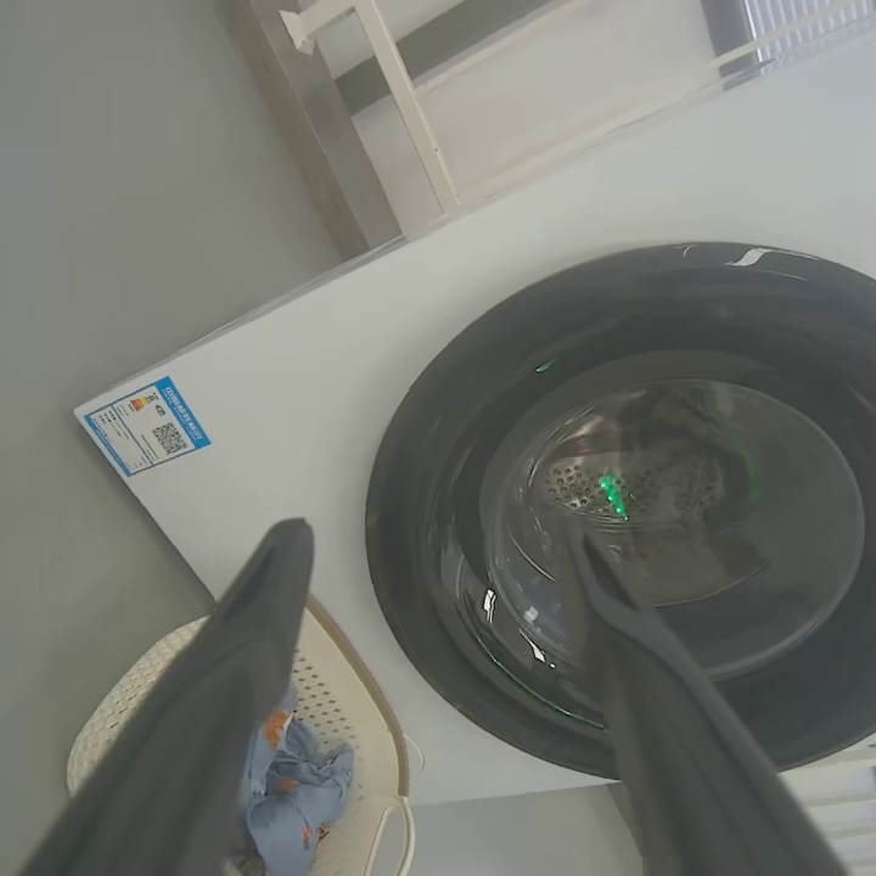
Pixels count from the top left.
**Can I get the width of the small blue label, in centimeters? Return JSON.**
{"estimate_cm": 6.8}

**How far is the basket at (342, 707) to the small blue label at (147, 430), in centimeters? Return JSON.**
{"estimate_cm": 34.9}

